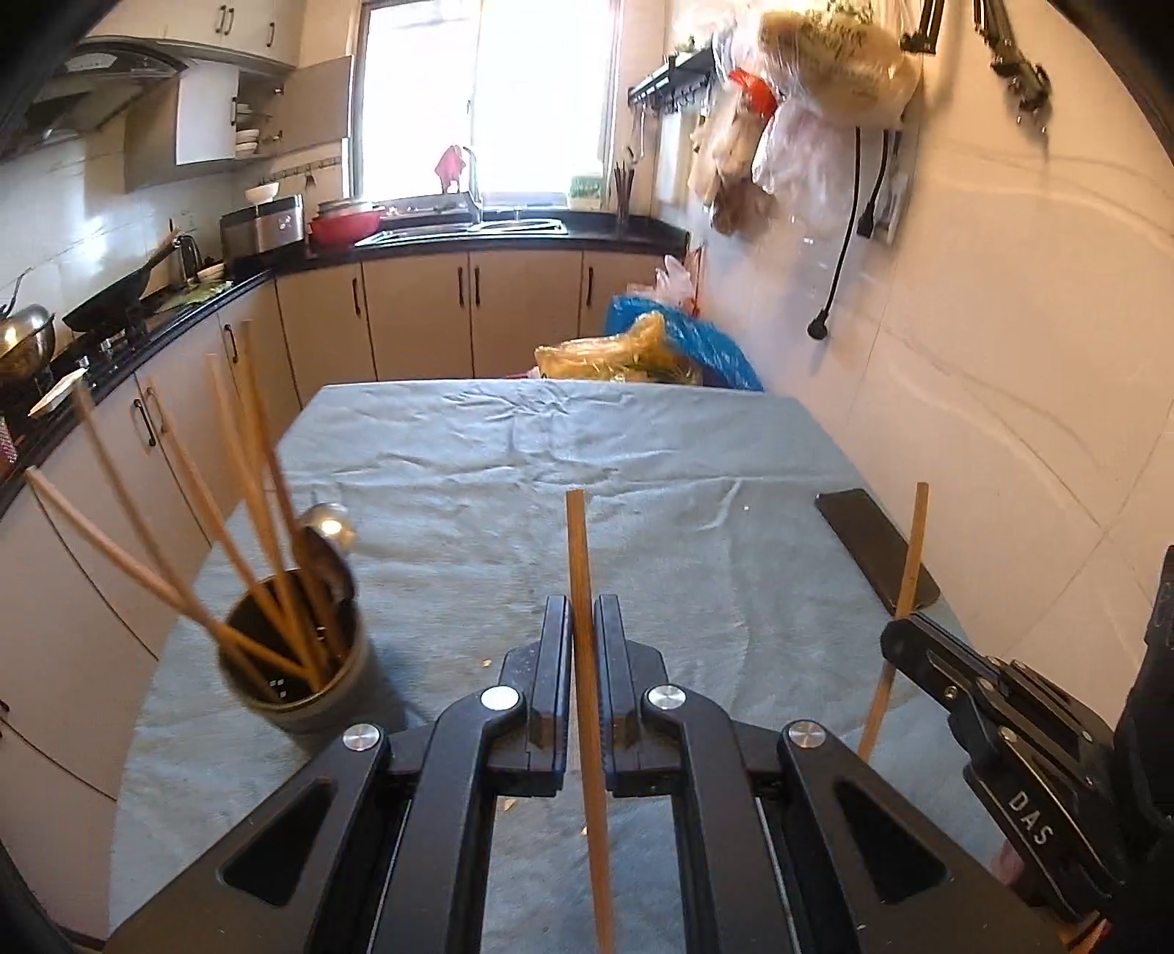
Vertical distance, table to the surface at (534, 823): 0.0 cm.
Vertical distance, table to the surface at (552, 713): 18.9 cm.
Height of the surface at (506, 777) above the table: 18.9 cm.
